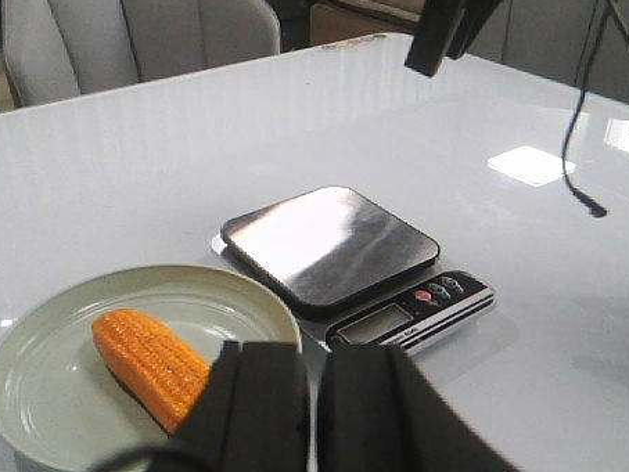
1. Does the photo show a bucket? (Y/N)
N
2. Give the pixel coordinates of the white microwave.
white microwave not found
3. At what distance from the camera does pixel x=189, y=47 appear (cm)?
126.3
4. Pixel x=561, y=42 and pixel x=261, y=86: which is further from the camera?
pixel x=561, y=42
